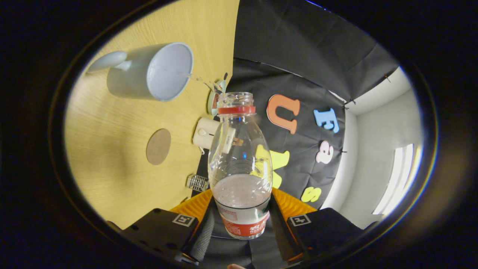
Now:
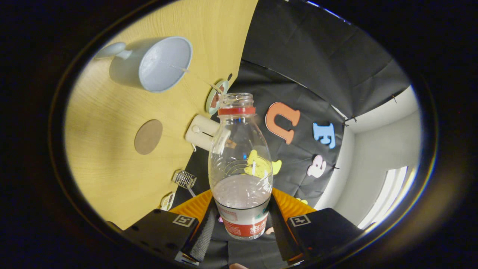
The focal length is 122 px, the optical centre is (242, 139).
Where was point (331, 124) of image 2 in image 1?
[331, 109]
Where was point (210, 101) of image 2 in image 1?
[210, 102]
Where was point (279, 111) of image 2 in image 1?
[279, 102]
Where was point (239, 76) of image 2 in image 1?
[234, 74]
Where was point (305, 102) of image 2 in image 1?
[303, 91]
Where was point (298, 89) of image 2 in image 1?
[294, 79]
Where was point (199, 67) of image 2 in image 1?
[195, 71]
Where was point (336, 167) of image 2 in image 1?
[343, 151]
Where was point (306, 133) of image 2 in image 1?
[308, 121]
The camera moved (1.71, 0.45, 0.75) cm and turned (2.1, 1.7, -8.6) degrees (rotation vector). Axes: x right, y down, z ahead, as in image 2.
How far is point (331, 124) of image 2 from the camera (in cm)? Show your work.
Match in image 1: (331, 109)
Lens distortion: too large to triangulate
Estimated depth ~ 113.7 cm
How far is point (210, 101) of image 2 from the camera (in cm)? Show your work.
Match in image 1: (210, 102)
Lens distortion: too large to triangulate
Estimated depth ~ 49.2 cm
